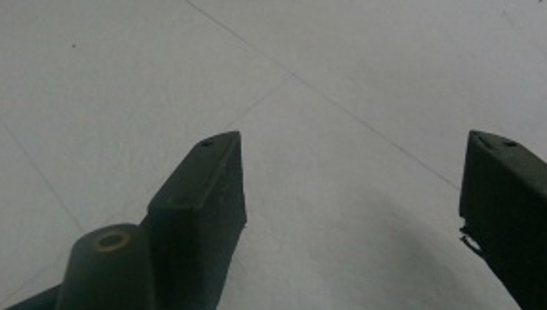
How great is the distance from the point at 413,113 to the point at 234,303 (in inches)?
3.57

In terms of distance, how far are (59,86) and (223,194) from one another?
0.436ft

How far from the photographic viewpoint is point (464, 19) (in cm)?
17.3

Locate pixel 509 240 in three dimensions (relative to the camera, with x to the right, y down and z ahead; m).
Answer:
(0.046, 0.017, 0.077)

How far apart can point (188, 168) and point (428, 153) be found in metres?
0.094

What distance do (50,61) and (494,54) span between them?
19.1 cm

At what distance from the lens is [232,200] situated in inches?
3.57

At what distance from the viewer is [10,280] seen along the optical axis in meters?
0.138

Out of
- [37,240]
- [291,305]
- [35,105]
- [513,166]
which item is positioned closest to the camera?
[513,166]

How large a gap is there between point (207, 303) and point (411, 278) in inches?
2.84

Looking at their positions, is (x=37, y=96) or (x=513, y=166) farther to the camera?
(x=37, y=96)

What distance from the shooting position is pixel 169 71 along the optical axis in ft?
0.583

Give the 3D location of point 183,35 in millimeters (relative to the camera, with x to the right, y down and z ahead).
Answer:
(-40, -54, 189)

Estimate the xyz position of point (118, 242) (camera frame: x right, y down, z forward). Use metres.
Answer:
(-0.023, 0.013, 0.065)

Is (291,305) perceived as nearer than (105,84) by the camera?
Yes

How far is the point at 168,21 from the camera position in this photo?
19.5cm

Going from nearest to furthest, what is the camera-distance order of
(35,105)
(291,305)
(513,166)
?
(513,166)
(291,305)
(35,105)

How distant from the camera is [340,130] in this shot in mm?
151

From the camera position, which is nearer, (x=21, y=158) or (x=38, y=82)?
(x=21, y=158)

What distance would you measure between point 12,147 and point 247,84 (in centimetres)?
9.2

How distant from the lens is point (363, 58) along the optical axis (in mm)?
168

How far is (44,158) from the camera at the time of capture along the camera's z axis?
6.37 inches

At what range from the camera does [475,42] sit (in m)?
0.165
